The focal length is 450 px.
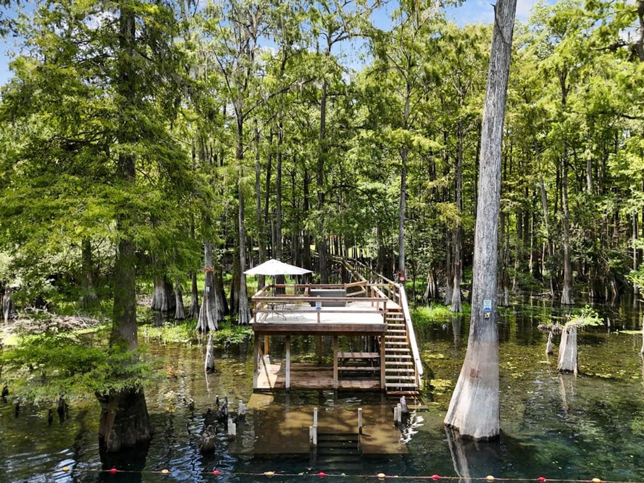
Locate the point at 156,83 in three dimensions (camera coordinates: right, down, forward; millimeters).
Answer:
(-3988, -3806, 10891)

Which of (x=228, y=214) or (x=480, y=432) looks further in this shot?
(x=228, y=214)

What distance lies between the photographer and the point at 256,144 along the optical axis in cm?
2552

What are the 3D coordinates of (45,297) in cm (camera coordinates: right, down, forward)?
(-553, 111, 905)

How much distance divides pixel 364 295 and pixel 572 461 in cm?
1181

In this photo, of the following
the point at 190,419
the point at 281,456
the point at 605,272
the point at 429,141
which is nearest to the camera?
the point at 281,456

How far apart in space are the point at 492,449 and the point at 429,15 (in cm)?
2276

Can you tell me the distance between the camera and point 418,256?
115ft

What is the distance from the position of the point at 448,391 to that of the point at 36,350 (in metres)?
11.9

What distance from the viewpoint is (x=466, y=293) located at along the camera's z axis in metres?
37.4

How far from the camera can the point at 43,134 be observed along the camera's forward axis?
1070 centimetres

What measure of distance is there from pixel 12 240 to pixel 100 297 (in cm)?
199

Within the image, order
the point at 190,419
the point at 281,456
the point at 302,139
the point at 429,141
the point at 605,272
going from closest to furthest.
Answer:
the point at 281,456
the point at 190,419
the point at 429,141
the point at 302,139
the point at 605,272

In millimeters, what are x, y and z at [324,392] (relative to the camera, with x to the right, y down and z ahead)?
(78, 5208, 15648)

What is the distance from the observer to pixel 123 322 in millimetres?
10555

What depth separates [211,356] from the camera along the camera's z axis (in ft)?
58.1

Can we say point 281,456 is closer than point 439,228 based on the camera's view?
Yes

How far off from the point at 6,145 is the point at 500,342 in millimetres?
21130

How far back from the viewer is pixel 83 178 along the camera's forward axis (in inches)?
369

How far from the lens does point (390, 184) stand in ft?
113

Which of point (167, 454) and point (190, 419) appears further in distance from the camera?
point (190, 419)

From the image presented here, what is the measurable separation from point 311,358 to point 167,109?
12215mm

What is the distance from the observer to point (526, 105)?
2709cm
